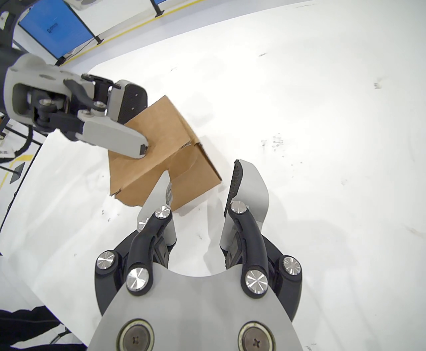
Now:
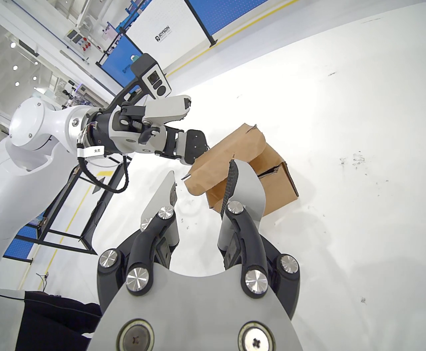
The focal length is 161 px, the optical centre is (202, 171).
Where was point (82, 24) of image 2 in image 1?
out of view
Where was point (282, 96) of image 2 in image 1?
[215, 73]
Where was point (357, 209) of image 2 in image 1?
[272, 190]
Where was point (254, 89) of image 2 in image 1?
[189, 63]
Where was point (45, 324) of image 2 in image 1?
out of view
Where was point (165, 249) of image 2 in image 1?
on the gripper
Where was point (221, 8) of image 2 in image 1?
out of view
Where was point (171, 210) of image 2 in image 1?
on the gripper
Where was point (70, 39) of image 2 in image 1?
out of view
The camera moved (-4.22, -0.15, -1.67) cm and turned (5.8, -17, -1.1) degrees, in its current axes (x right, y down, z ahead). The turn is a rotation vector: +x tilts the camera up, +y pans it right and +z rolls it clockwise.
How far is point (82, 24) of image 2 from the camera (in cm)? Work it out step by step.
In image 1: out of view, so can't triangulate
Estimated depth: about 312.5 cm
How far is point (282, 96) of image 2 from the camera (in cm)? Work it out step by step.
In image 1: (215, 73)
Lens distortion: too large to triangulate
Estimated depth: about 28.3 cm
